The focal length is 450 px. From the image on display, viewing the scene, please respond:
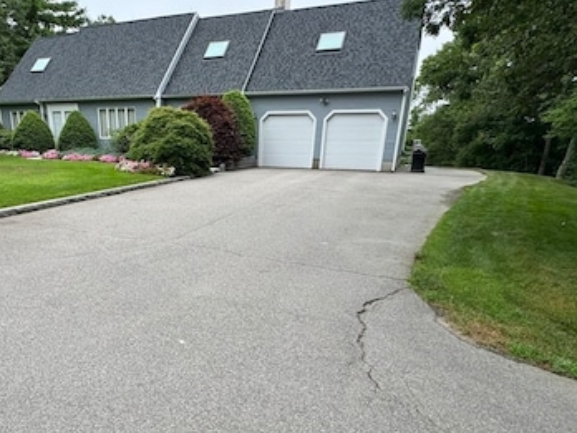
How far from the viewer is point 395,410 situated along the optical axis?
2.59 metres

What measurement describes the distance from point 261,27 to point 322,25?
8.47 ft

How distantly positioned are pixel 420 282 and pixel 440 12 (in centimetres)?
378

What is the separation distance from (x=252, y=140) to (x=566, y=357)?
15473 millimetres

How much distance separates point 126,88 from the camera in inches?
770

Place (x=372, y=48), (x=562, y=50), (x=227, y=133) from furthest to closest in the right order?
(x=372, y=48) → (x=227, y=133) → (x=562, y=50)

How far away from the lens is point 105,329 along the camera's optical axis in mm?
3178

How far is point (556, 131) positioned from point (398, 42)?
25.8 ft

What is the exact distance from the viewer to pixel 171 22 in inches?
844

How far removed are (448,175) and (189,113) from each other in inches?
417

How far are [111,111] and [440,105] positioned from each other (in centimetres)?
2463

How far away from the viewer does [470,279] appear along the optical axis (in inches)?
206

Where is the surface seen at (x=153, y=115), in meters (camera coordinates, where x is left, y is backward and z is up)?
(4.32, -14.08, 3.09)

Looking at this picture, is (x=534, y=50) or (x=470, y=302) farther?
(x=534, y=50)

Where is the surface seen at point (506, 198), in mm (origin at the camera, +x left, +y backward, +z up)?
(-4830, -11891, 283)

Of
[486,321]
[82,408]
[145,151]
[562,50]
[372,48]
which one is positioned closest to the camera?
[82,408]

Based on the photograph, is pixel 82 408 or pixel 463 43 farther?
pixel 463 43

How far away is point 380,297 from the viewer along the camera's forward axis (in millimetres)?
4591

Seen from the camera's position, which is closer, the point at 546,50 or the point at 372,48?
the point at 546,50

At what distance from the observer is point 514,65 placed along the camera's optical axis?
293 inches

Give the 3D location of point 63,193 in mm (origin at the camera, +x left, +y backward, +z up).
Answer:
(4639, -8711, 490)

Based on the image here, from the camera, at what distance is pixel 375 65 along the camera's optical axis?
18.3 m

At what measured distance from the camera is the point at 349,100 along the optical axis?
59.9 feet
